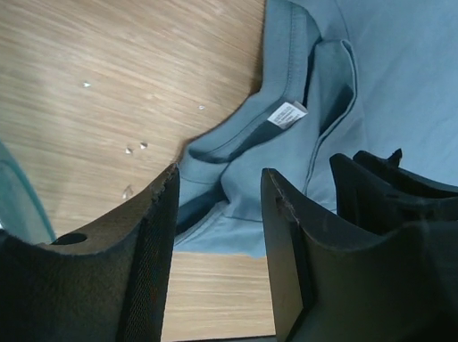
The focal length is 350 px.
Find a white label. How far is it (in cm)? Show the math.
Location: (289, 112)
Edge pixels: (277, 125), (299, 103)
Span in pixels = √((299 - 277)² + (125 - 103)²) = 31 px
True span ≈ 2.4 cm
Depth = focal length · true span / span in pixels = 350 · 2.4 / 31 = 27.1 cm
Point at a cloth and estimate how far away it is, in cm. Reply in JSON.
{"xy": [388, 34], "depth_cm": 28.8}
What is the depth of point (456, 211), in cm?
19.7
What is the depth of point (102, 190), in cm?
27.1
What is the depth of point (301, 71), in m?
0.253
